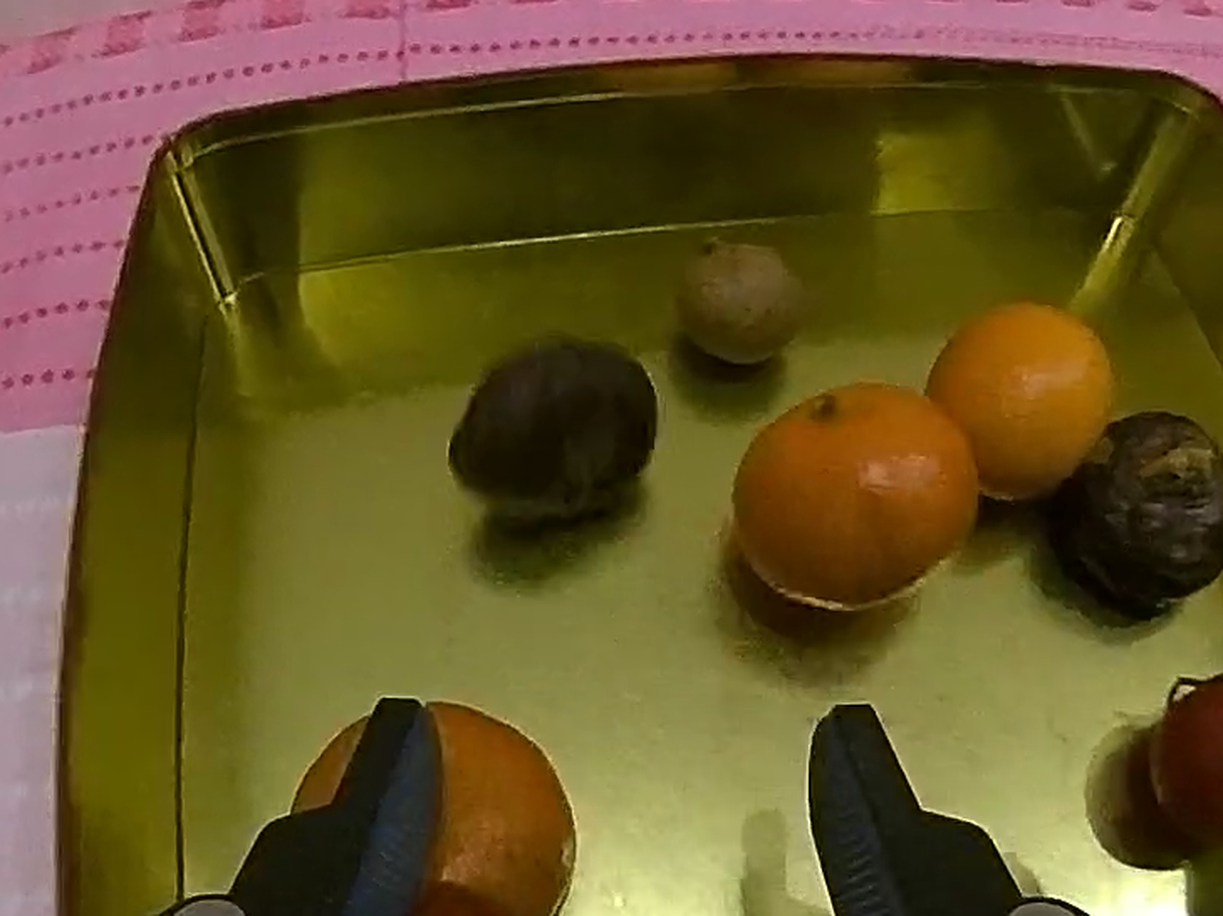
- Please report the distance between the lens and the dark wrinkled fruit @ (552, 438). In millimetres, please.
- Close to 170 millimetres.
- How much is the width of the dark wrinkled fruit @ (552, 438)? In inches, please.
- 1.3 inches, roughly.
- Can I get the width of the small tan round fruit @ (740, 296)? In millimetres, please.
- 25 millimetres or so.
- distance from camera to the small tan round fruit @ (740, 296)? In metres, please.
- Looks like 0.197 metres.
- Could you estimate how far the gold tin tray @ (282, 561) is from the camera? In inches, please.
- About 7.3 inches.
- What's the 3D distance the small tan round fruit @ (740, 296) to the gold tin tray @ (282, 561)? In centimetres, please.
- Close to 10.1 centimetres.
